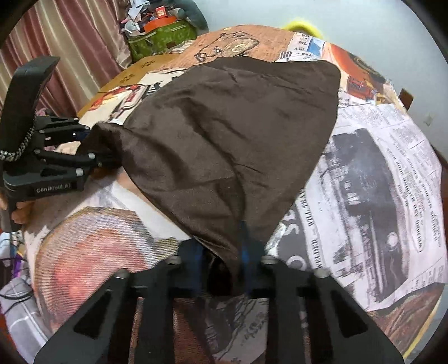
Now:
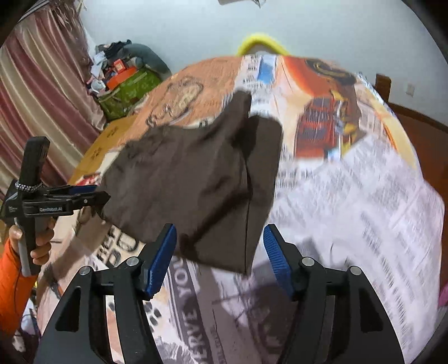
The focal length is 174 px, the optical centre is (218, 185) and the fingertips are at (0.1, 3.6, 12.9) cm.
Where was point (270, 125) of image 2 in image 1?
[334, 68]
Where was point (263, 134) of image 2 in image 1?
[331, 72]
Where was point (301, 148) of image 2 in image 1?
[351, 90]
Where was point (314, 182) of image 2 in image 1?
[360, 109]
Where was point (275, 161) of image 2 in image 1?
[336, 90]
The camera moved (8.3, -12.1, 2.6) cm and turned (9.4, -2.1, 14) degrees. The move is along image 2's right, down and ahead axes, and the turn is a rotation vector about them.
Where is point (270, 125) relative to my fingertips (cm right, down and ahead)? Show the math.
In image 1: (334, 68)
Lens distortion: too large to triangulate
Estimated depth ~ 18.1 cm
Right of the camera ~ 5.8 cm
Down from the camera ~ -6.8 cm
From the fingertips = (right, down, depth) - fingertips = (5.8, -6.8, 18.1) - (0.1, 3.6, 12.9) = (5.7, -10.4, 5.2) cm
Would the fingertips close on that exact spot? no
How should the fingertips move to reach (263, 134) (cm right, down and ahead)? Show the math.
In image 1: (331, 72)
Lens distortion: too large to triangulate
Estimated depth ~ 17.5 cm
Right of the camera ~ 4.8 cm
Down from the camera ~ -5.4 cm
From the fingertips = (right, down, depth) - fingertips = (4.8, -5.4, 17.5) - (0.1, 3.6, 12.9) = (4.7, -9.0, 4.6) cm
Would the fingertips close on that exact spot? no
